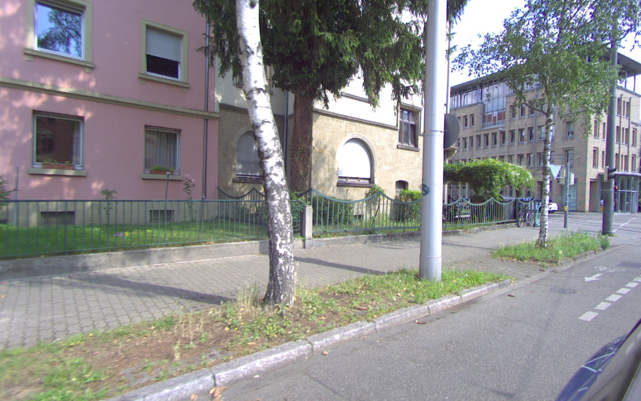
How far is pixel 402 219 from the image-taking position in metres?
10.7

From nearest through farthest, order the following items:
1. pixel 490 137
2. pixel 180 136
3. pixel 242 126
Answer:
pixel 180 136
pixel 242 126
pixel 490 137

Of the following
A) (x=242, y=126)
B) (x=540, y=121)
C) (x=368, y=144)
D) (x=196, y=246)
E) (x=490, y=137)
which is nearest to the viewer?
(x=196, y=246)

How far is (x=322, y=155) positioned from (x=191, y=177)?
16.4 feet

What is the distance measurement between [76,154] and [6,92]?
2256 millimetres

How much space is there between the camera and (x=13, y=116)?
9305 mm

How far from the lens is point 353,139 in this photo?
14954 millimetres

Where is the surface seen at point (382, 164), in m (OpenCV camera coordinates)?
(2.88, -1.58, 15.89)

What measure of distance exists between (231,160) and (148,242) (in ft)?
22.5

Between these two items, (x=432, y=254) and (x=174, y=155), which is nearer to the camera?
(x=432, y=254)

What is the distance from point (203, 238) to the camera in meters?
7.40

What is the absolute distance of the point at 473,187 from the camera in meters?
21.1

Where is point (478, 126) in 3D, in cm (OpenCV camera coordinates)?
(2334, -1063, 5074)

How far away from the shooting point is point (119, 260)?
5793mm

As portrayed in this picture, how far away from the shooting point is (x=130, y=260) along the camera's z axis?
5.89 metres

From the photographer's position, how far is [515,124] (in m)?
45.8

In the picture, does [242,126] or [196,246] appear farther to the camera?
[242,126]

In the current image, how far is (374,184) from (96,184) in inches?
421

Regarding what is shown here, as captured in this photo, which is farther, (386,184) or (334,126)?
(386,184)

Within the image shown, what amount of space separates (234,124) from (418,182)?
962 cm

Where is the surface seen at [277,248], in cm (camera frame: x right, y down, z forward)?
(-98, 105, 776)

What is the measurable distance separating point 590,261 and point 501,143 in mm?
43689

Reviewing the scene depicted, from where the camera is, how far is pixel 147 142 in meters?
12.0
